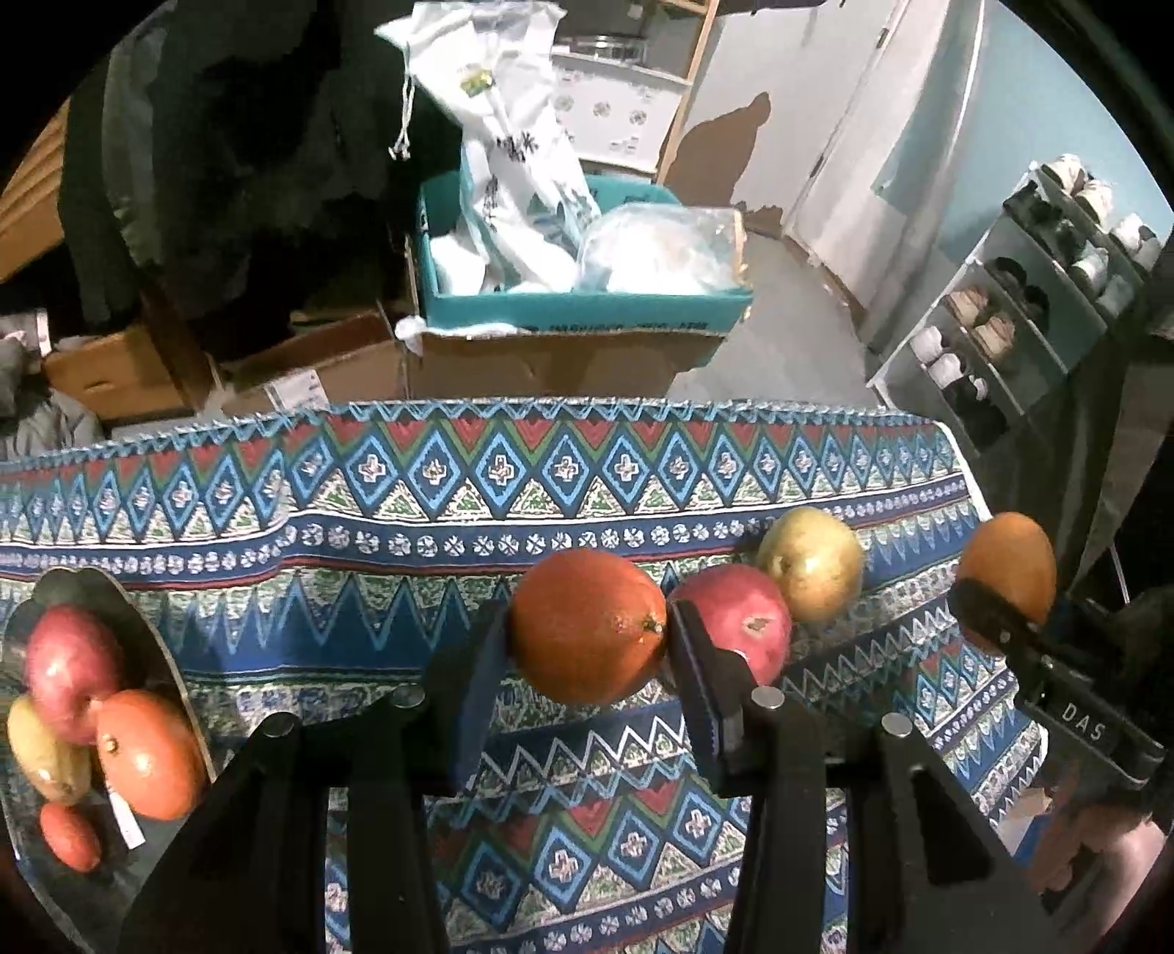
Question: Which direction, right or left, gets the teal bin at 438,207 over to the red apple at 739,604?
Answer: Right

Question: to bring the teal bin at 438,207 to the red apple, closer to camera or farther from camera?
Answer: Closer

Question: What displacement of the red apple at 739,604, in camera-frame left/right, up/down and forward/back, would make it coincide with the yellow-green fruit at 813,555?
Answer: Right by 0.050m, up by 0.018m, forward by 0.022m

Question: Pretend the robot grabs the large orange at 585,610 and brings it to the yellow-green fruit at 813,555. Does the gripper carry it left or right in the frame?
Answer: Right

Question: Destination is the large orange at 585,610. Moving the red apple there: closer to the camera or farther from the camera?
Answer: Closer

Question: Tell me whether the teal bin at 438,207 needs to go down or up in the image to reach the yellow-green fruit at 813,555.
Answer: Down

